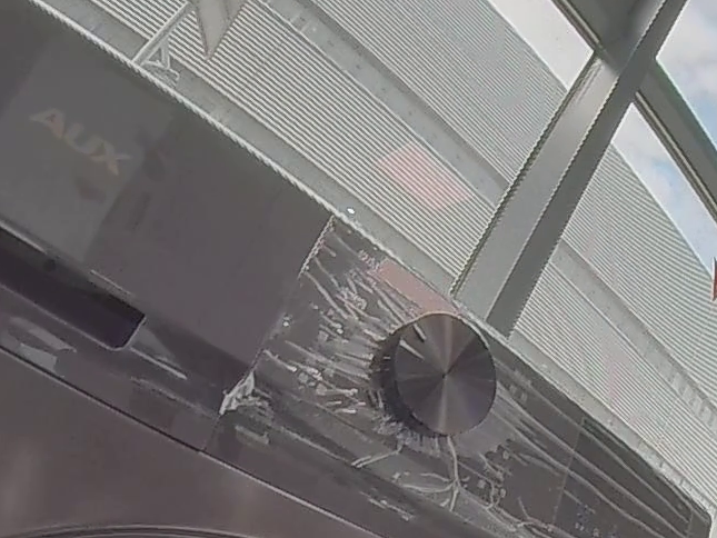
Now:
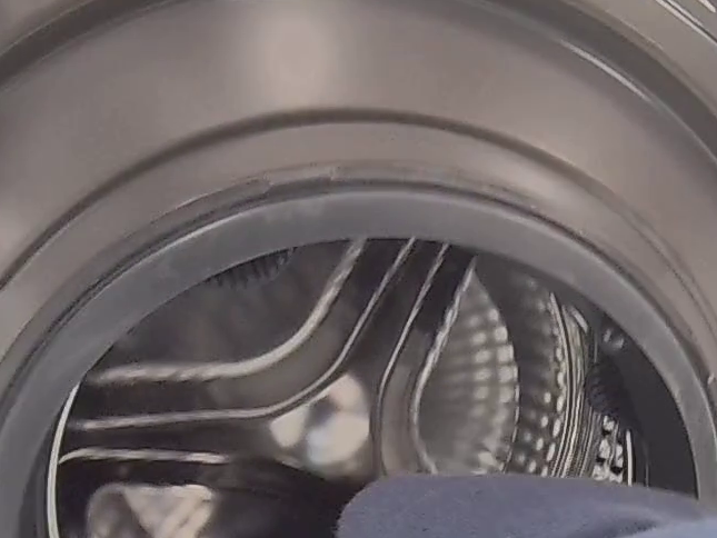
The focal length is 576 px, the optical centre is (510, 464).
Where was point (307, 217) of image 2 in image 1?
out of view
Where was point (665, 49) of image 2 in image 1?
out of view
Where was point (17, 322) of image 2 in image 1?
out of view
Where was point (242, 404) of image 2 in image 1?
out of view
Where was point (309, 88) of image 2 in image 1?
out of view
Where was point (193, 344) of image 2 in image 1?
out of view
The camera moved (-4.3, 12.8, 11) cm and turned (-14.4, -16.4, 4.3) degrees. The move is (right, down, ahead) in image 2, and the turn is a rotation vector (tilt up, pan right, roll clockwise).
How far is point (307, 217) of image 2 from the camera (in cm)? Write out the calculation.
Match in image 1: out of view, so can't triangulate
Estimated depth ≈ 15.7 cm
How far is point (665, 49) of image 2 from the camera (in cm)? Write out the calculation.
Match in image 1: out of view, so can't triangulate
Estimated depth ≈ 17.7 cm
